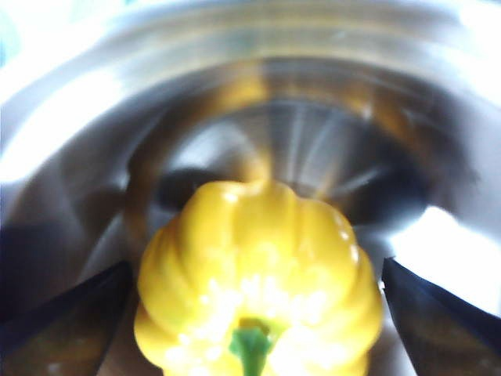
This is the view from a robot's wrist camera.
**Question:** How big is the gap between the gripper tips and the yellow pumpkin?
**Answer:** 3.9 cm

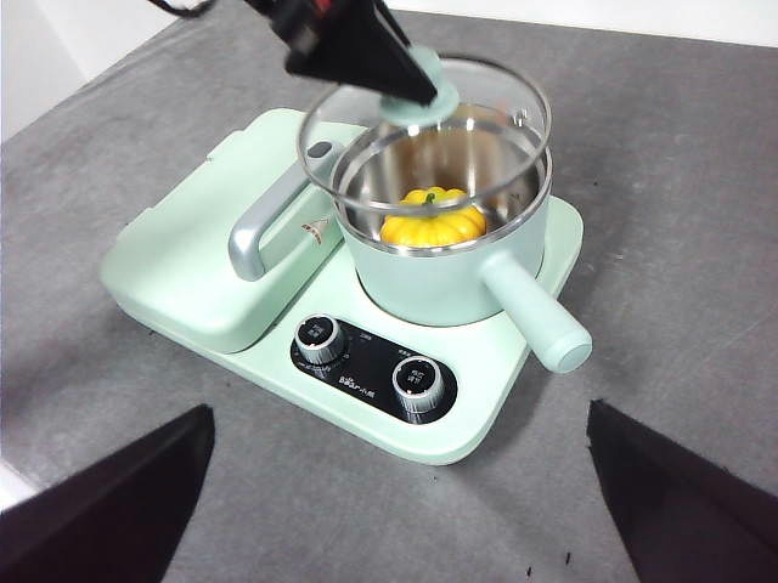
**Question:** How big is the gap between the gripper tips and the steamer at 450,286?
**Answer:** 24.7 cm

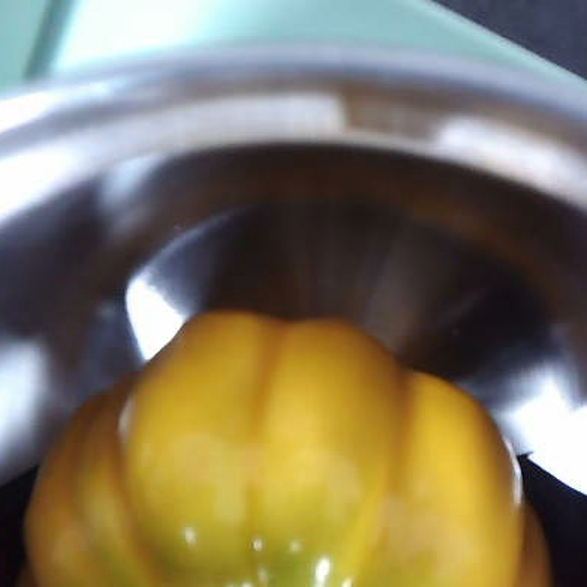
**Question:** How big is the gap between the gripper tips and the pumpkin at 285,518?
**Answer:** 5.1 cm

